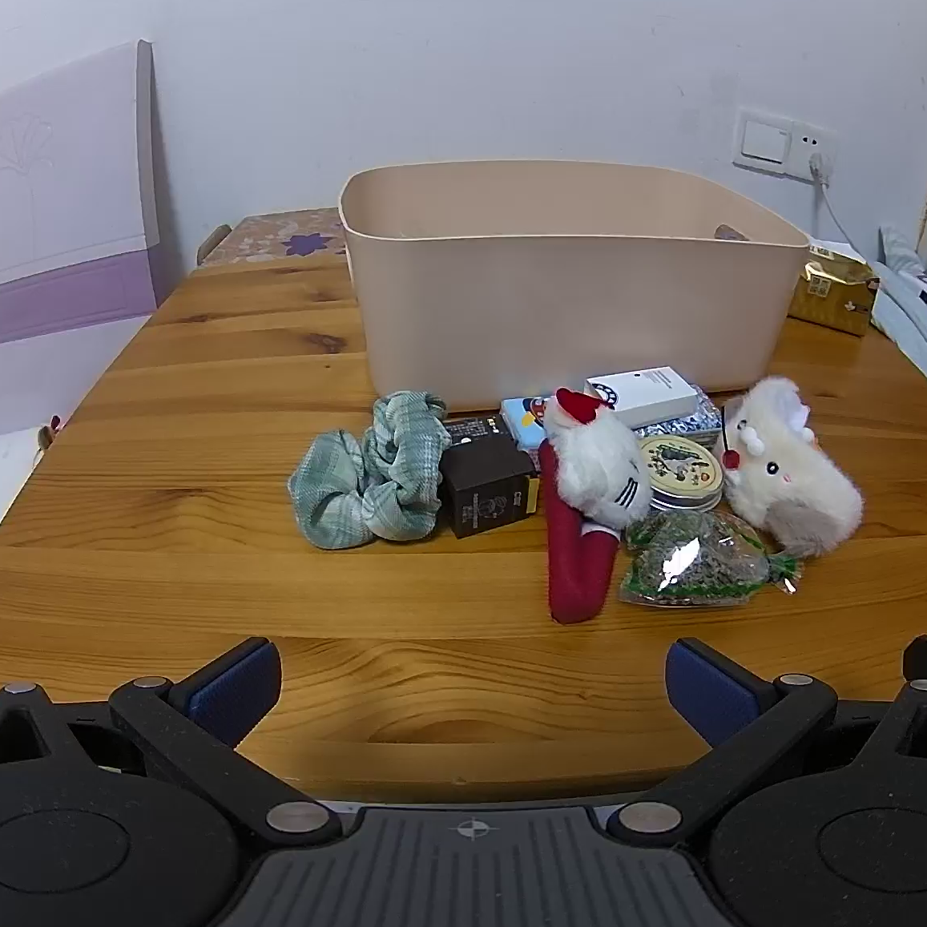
Which way should I push the green scrunchie at column 369, row 481 to get it farther from the fluffy white plush at column 790, row 465: right or left, from the camera's view?
Answer:
left
In image coordinates where y increases downward, which object has the smaller y value: the fluffy white plush at column 790, row 465 or the gold tissue pack at column 834, row 293?
Answer:
the gold tissue pack
